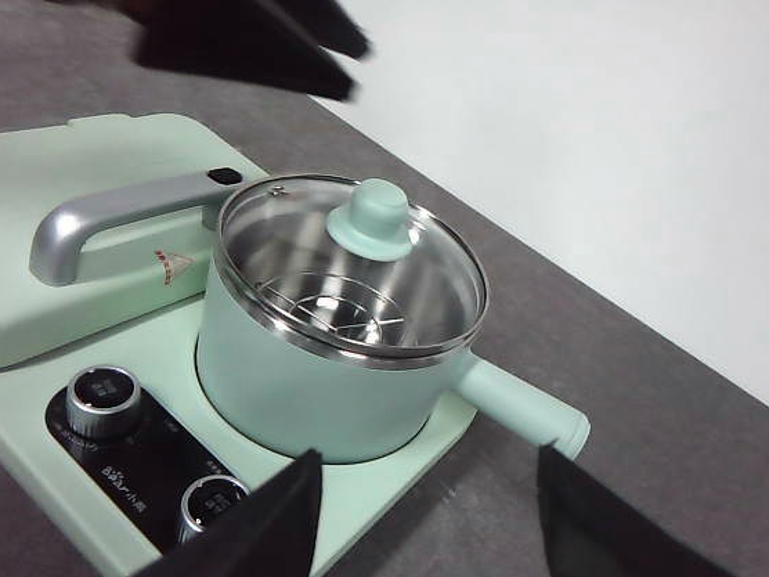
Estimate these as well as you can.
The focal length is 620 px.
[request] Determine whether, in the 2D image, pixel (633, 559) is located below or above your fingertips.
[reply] Below.
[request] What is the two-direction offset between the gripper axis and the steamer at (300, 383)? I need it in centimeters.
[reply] Left by 6.4 centimeters, then down by 7.0 centimeters.
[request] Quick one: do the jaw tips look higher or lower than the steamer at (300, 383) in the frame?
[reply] Lower.
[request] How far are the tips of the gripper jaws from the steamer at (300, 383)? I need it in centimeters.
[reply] Approximately 19.7 centimeters.
